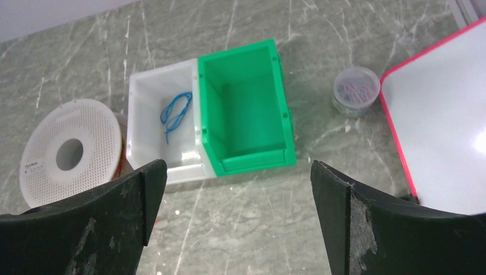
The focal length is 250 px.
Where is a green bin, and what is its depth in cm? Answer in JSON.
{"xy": [247, 128], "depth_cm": 41.7}
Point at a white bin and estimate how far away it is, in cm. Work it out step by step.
Location: (157, 84)
Endpoints: (155, 69), (173, 183)
Apparent size = sqrt((173 - 155)**2 + (183 - 69)**2) = 115 px
True size ~ 18.5 cm
Depth = focal length * true size / apparent size = 250 * 18.5 / 115 = 40.2 cm
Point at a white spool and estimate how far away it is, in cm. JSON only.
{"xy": [70, 160], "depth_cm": 42.5}
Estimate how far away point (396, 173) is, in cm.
34.5
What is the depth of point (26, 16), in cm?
59.1
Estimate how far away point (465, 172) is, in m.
0.273
